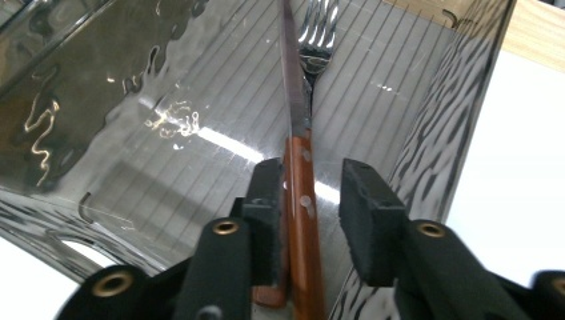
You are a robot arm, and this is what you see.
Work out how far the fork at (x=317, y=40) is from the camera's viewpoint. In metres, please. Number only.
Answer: 0.203
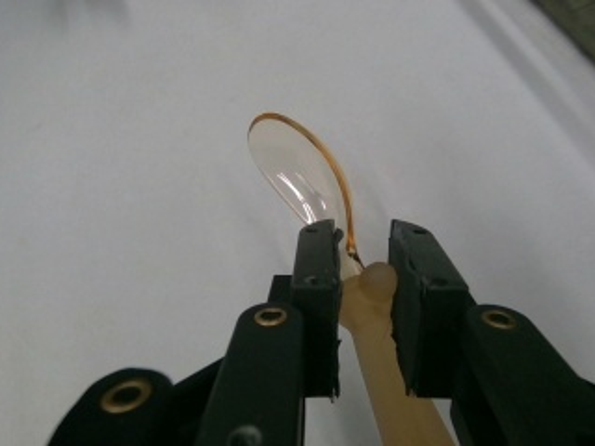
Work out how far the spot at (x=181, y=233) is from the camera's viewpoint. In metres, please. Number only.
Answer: 0.153
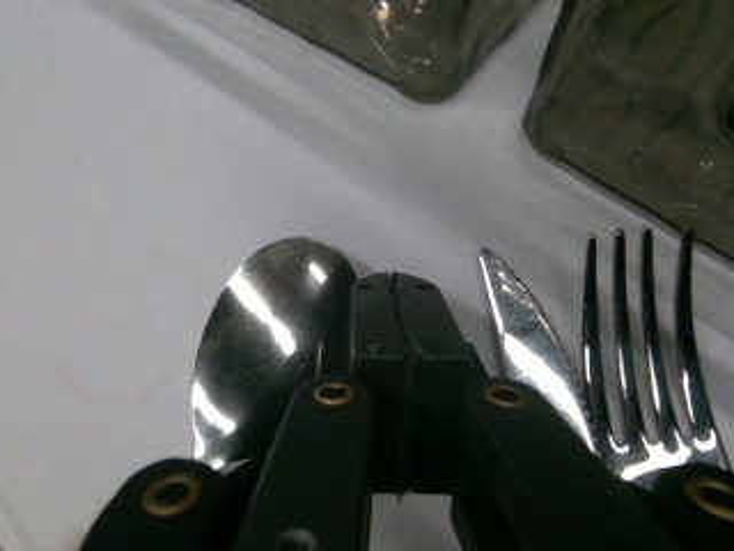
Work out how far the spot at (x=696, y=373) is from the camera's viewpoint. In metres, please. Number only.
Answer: 0.104
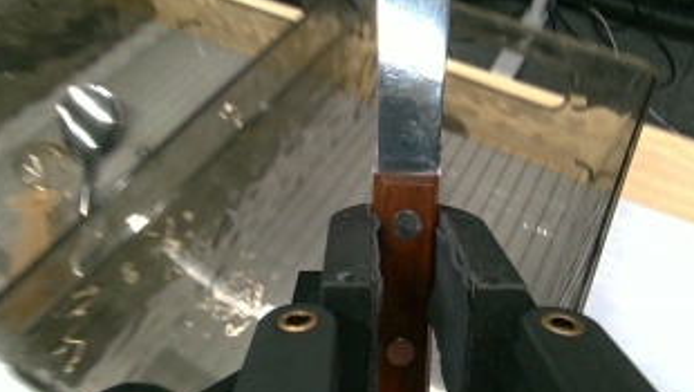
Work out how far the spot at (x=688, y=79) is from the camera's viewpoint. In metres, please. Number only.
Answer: 1.306
